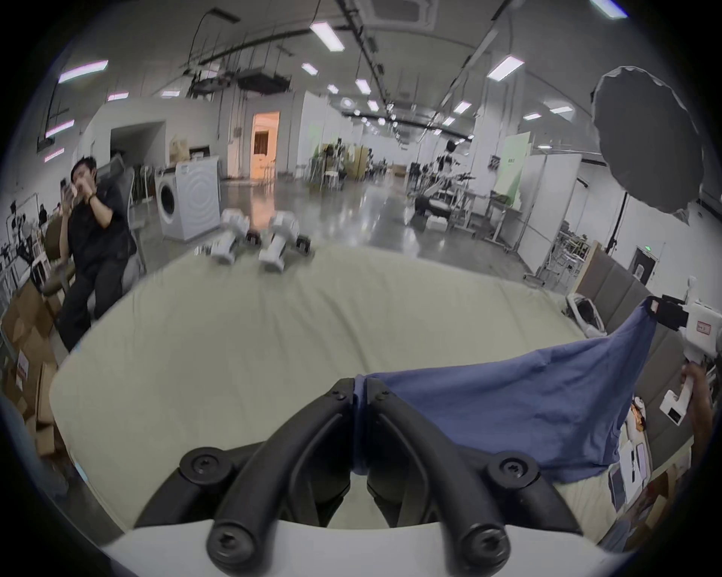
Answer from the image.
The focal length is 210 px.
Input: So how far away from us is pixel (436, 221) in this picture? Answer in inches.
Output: Pixel (436, 221) sits about 125.6 inches away.
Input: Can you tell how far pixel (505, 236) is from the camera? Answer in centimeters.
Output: Approximately 340.8 centimeters.
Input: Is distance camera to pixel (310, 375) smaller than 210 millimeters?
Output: no
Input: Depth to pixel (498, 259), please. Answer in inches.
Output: The depth is 105.4 inches.
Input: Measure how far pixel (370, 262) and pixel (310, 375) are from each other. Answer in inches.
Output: That's roughly 21.1 inches.
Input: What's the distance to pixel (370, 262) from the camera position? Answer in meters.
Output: Roughly 0.828 meters.
